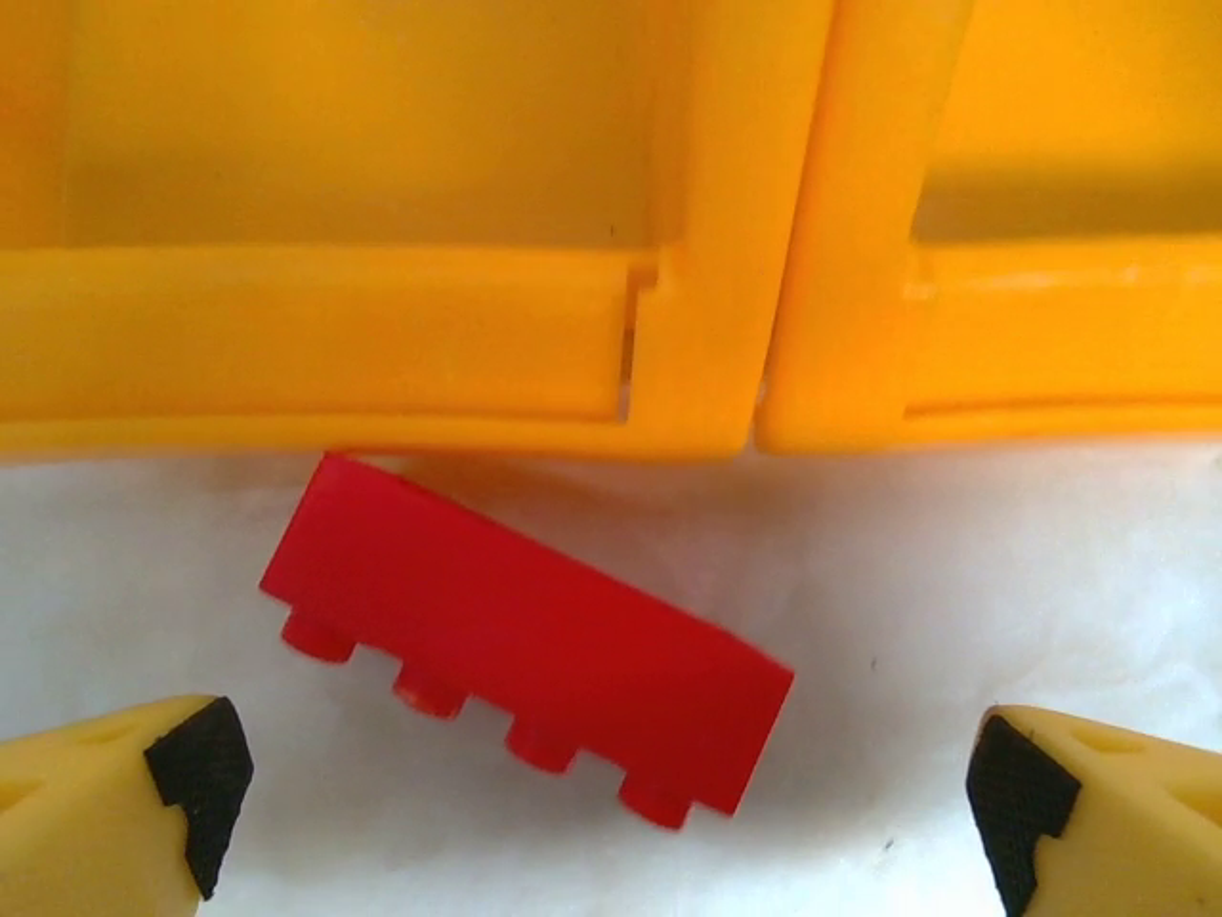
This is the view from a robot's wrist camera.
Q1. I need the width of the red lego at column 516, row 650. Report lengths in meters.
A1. 0.021 m

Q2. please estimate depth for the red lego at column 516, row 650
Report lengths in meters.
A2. 0.098 m

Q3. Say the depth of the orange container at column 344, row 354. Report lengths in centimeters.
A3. 8.7 cm

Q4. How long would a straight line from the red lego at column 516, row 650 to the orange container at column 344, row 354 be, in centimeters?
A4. 4.3 cm

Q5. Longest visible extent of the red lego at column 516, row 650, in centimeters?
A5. 6.9 cm

